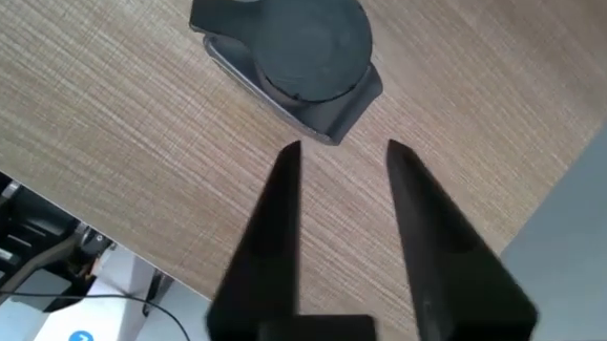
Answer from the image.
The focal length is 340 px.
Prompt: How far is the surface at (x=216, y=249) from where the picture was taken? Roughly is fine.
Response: approx. 23 cm

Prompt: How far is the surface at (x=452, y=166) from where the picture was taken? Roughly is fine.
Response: approx. 25 cm

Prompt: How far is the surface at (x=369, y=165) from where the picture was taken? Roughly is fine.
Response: approx. 24 cm

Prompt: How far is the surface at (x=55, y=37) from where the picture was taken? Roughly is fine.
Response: approx. 20 cm

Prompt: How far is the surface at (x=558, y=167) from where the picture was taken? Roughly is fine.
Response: approx. 26 cm

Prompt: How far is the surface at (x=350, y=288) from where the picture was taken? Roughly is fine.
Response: approx. 25 cm

